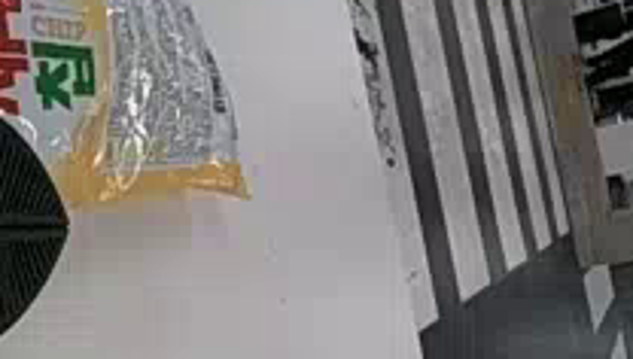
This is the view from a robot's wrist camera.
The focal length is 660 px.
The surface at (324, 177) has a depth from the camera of 1.7 feet.
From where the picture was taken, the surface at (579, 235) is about 20.7 feet away.
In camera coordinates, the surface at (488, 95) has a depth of 14.4 feet.
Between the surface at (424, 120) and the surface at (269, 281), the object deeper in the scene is the surface at (424, 120).
